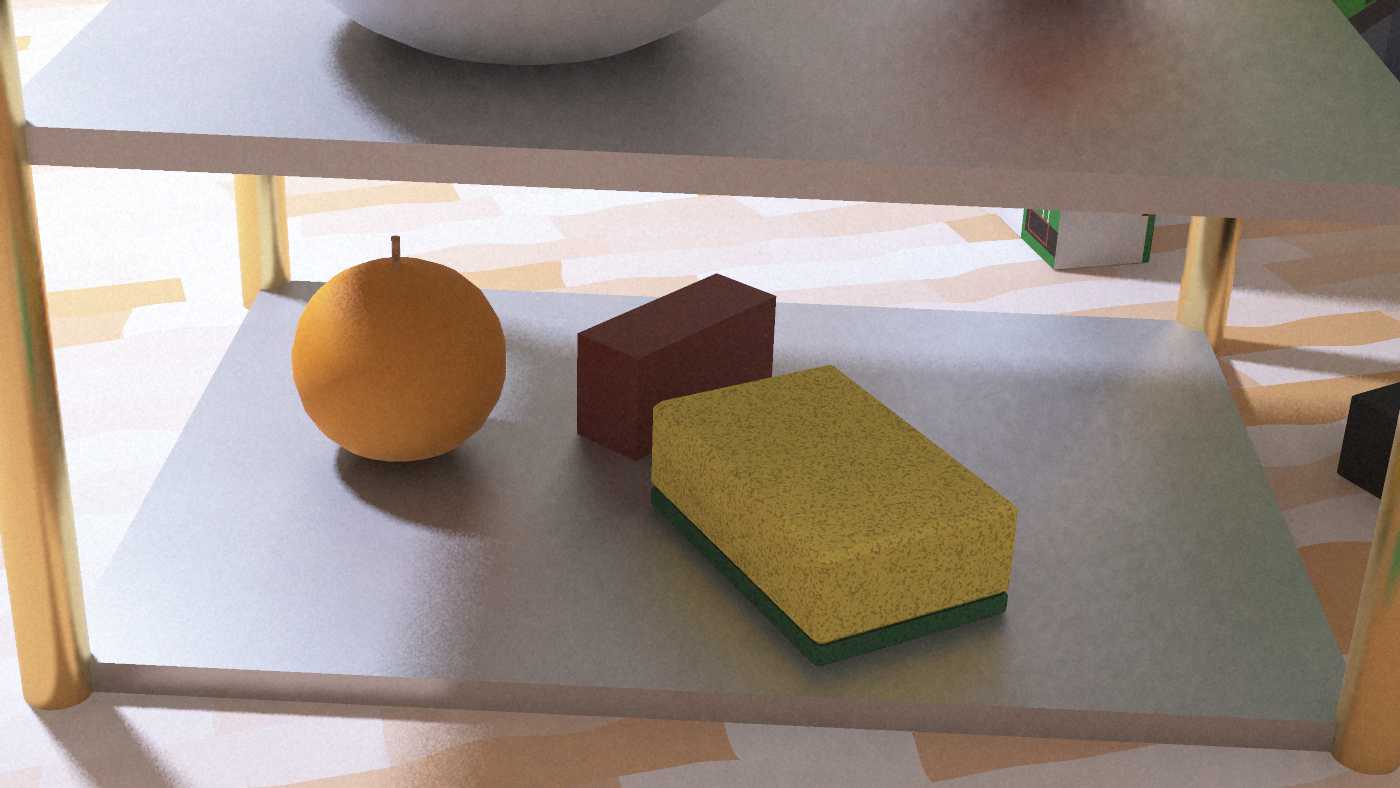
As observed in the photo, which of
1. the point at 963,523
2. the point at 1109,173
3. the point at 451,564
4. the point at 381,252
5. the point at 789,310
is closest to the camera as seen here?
the point at 1109,173

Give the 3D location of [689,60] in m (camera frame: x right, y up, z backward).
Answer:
(-0.003, 0.083, -0.513)

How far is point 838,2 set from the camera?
56.3cm

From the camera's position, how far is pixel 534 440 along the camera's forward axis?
0.633 m

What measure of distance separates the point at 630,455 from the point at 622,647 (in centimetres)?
10.1

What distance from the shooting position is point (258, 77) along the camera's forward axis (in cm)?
49.1

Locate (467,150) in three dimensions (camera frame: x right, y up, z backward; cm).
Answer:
(-5.1, 5.4, -45.5)

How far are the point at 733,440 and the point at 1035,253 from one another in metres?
0.272

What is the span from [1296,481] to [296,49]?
0.335 metres

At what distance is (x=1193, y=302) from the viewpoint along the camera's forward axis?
71.7 centimetres

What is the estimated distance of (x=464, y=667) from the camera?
1.721ft

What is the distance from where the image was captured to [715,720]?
1.714 ft

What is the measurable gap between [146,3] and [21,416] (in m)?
0.124

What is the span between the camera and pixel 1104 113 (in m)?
0.488

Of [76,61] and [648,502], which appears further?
[648,502]

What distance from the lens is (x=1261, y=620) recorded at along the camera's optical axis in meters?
0.556

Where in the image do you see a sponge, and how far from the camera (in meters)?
[831, 512], 0.533 meters

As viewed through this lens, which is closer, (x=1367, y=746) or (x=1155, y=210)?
(x=1155, y=210)
